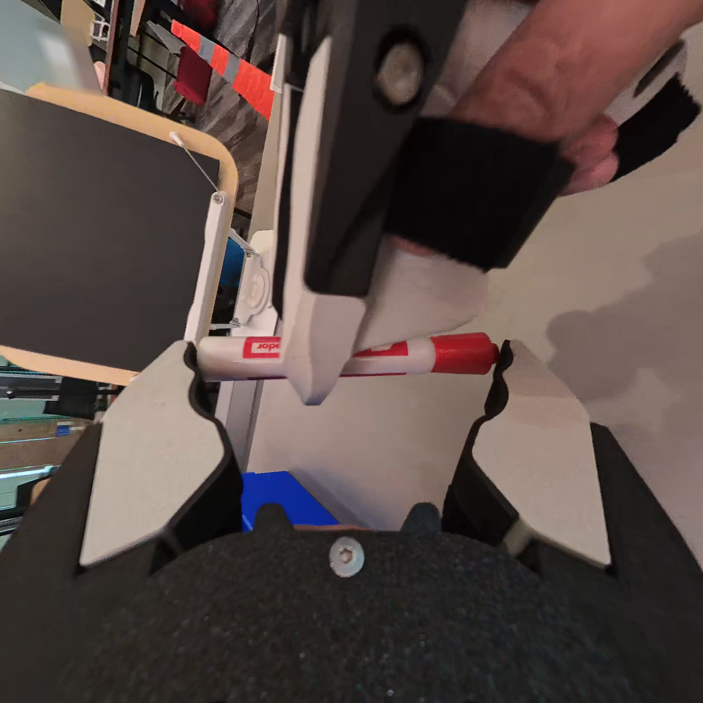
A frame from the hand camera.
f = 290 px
Operator: Pixel (656, 341) is how far from the camera?
Options: 0.36 metres | 1.48 metres | 0.18 metres | 0.73 metres
Robot: 0.18 metres
Operator: In terms of depth, which comes first from the camera: pixel (575, 381) or the red cap @ (462, 352)?
Options: pixel (575, 381) | the red cap @ (462, 352)
Robot: the red cap @ (462, 352)
Operator: Check if pixel (159, 636) is closer to camera than pixel (162, 468).
Options: No | Yes
Robot: Yes
Operator: the depth at pixel (455, 512)?
Options: 0.38 metres | 0.25 metres | 0.58 metres | 0.17 metres
Robot: 0.25 metres
